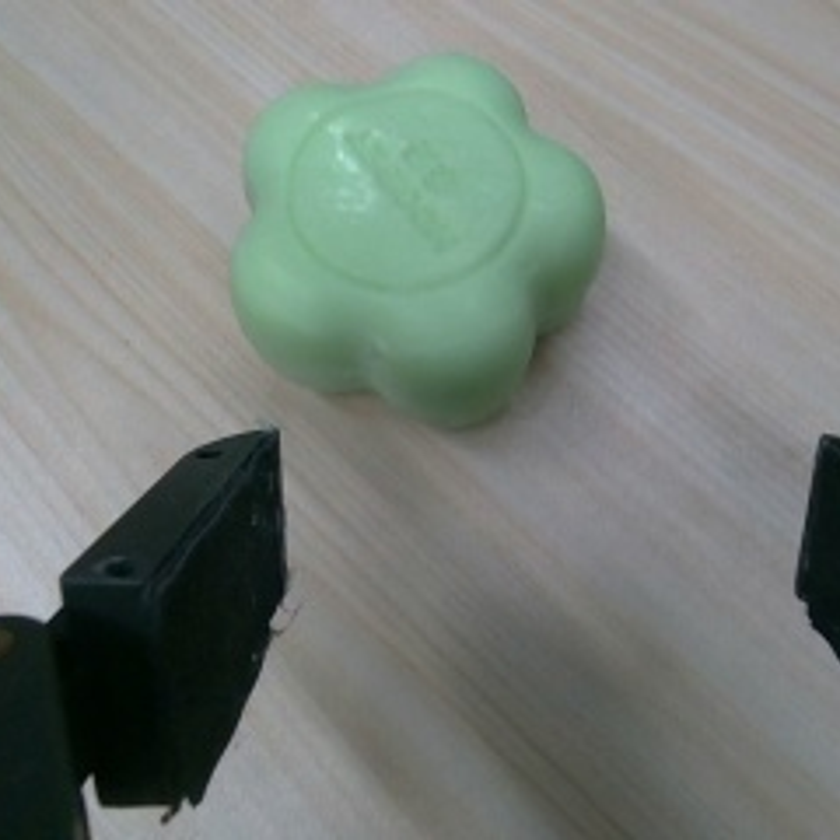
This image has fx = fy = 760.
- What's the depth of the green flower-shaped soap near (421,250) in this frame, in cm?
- Roughly 11.9 cm from the viewpoint.
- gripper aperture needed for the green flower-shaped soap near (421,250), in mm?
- 61 mm
